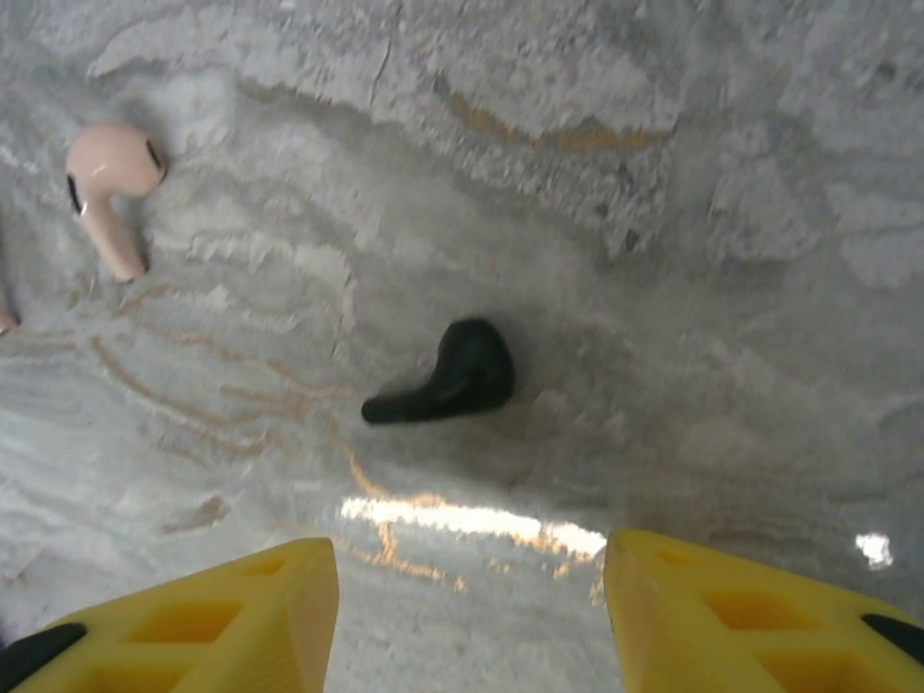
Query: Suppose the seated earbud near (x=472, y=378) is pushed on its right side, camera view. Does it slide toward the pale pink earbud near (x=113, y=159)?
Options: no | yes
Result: yes
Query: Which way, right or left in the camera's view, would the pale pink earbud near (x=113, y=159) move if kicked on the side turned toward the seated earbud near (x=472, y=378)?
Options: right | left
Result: left
